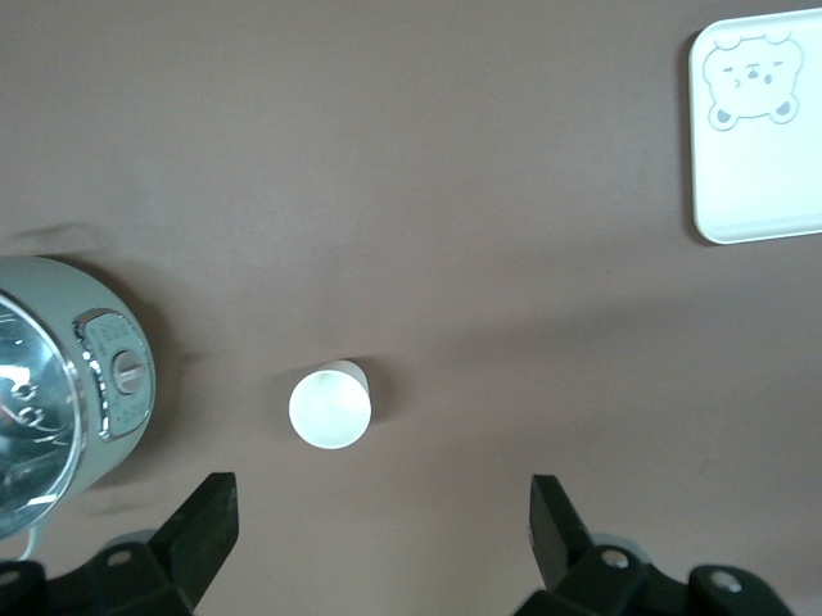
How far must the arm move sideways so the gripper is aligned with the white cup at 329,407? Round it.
About 7 cm left.
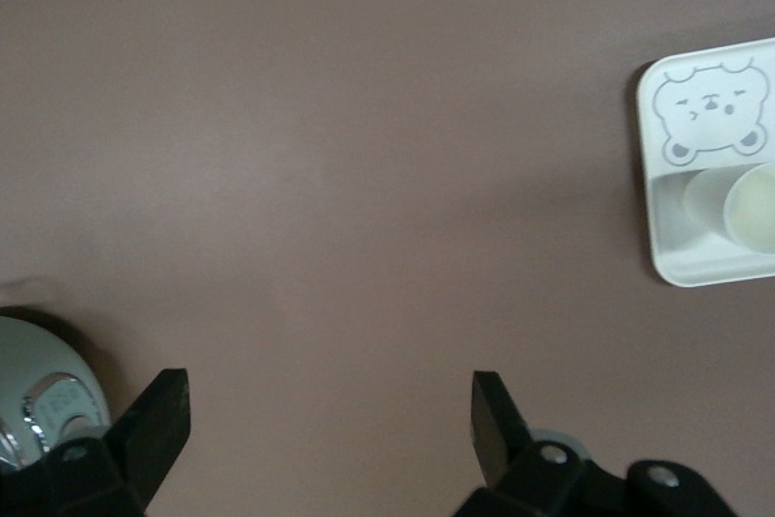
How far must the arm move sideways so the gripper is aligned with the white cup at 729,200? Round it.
About 31 cm right.
